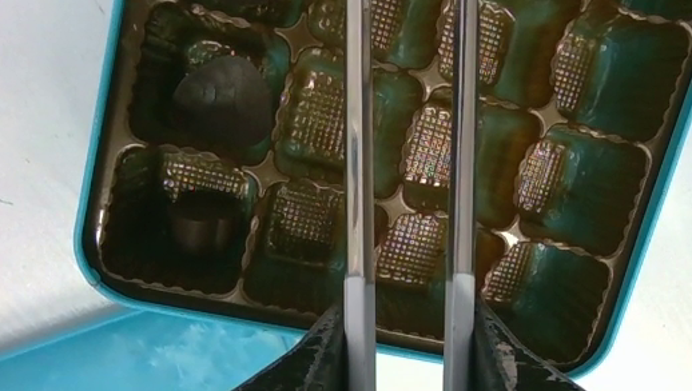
The spot at pixel (27, 335) lies at roughly 24 centimetres from the camera.
The spot at pixel (111, 192) sits 18 centimetres from the camera.
As the crow flies, the spot at pixel (691, 75) to the spot at pixel (27, 335) is 26 centimetres.
The vector from the spot at pixel (469, 342) to the spot at pixel (111, 192) has a length of 12 centimetres.
